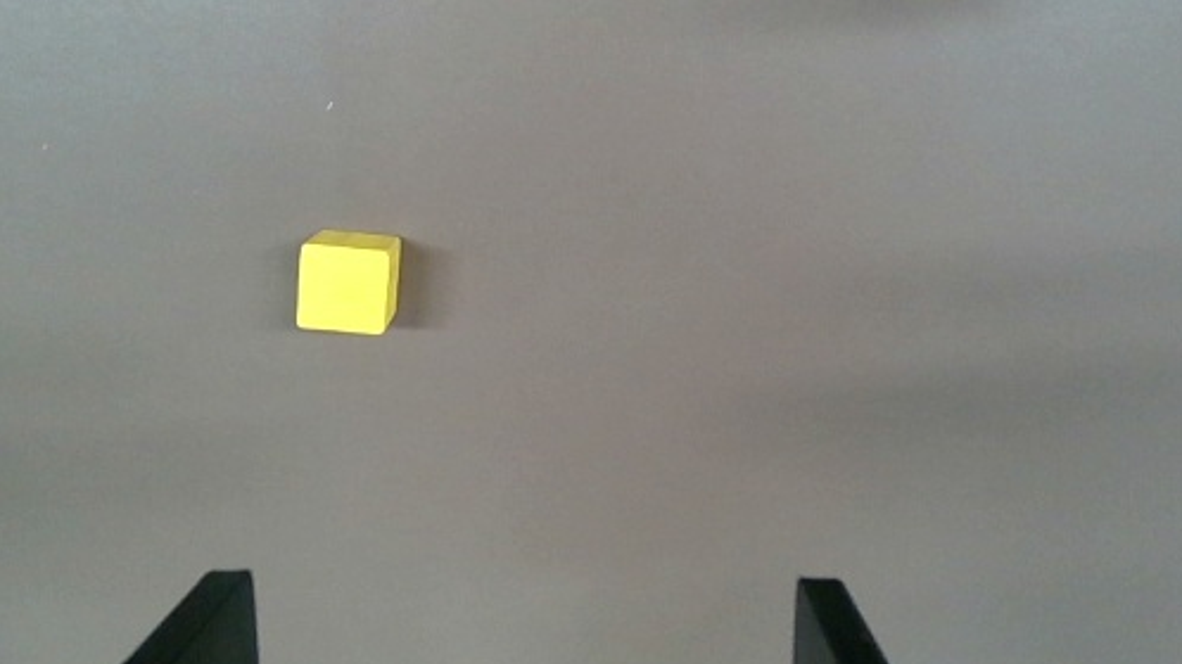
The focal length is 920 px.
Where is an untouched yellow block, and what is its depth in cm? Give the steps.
Pixel: (347, 269)
Endpoints: (300, 278), (397, 285)
Size in the image = √((397 − 300)² + (285 − 278)²) = 97 px
True size ≈ 5.4 cm
Depth = focal length × true size ÷ size in the image = 920 × 5.4 ÷ 97 = 51.2 cm
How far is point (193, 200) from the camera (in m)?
0.555
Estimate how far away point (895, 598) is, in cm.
62.2
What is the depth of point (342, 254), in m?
0.517
